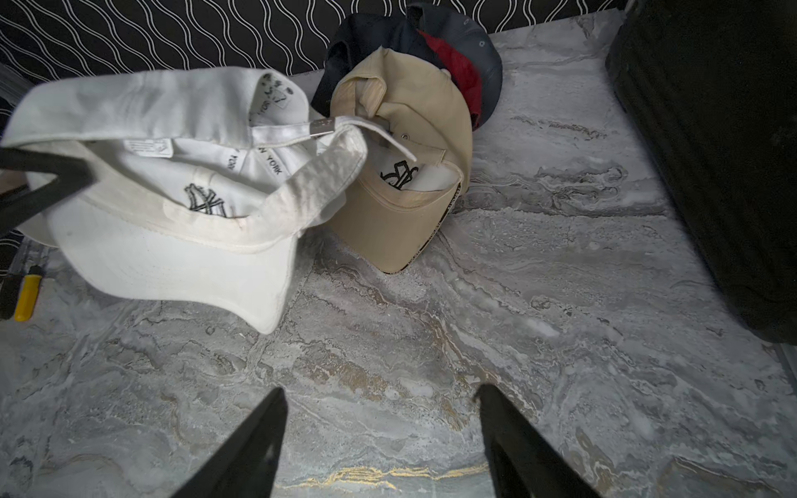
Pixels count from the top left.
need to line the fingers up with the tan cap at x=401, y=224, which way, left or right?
Right
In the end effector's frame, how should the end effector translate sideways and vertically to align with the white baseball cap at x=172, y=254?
19.2 cm to the left and 3.1 cm down
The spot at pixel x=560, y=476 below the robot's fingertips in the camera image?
Yes
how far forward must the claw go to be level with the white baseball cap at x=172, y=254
15.4 cm
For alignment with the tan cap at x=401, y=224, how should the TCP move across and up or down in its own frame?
1.5 cm to the right and 4.7 cm down
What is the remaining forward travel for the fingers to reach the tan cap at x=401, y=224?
25.7 cm
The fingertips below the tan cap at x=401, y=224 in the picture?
Yes
